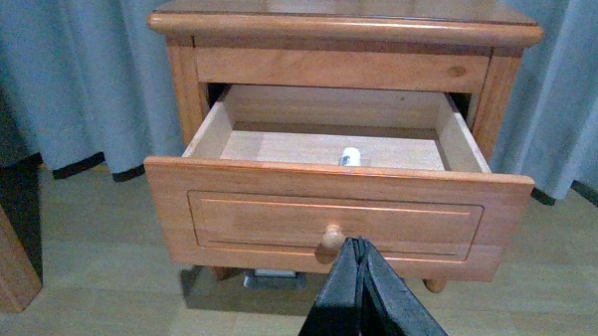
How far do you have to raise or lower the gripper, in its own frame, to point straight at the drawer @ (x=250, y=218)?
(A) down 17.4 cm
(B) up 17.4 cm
A
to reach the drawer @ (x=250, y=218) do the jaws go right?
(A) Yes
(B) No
B
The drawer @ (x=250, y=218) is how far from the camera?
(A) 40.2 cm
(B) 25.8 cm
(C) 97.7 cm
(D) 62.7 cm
A
